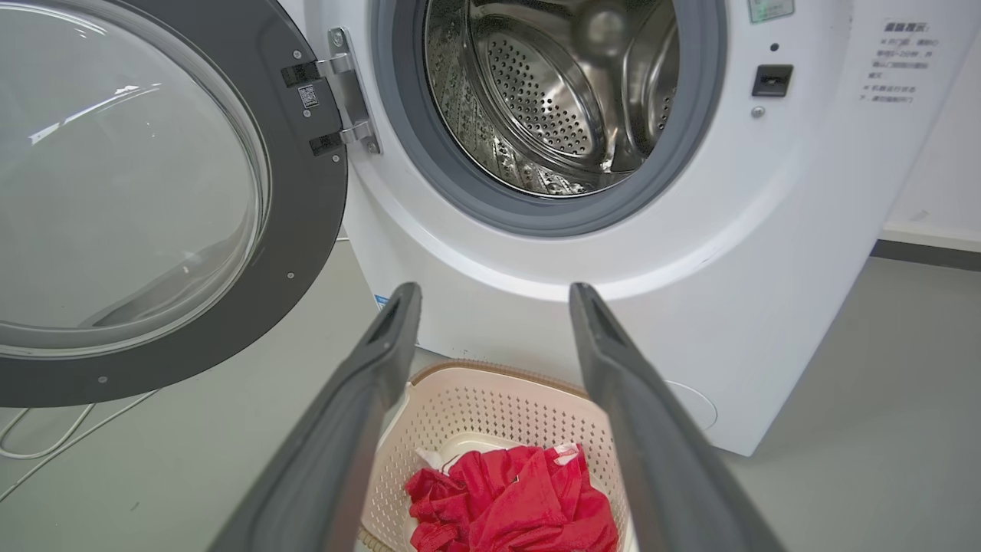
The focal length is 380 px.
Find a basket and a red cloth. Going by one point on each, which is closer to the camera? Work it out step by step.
Basket: at (481, 407), depth ≈ 56.4 cm
Red cloth: at (516, 503), depth ≈ 42.9 cm
Compare the depths: 42.9 < 56.4
Closer: red cloth
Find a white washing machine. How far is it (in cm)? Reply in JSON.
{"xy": [713, 182], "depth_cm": 33.1}
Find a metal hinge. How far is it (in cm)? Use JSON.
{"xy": [339, 67], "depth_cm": 42.6}
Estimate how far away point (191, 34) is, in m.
0.320
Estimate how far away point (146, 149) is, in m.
0.328
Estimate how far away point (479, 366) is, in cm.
52.7
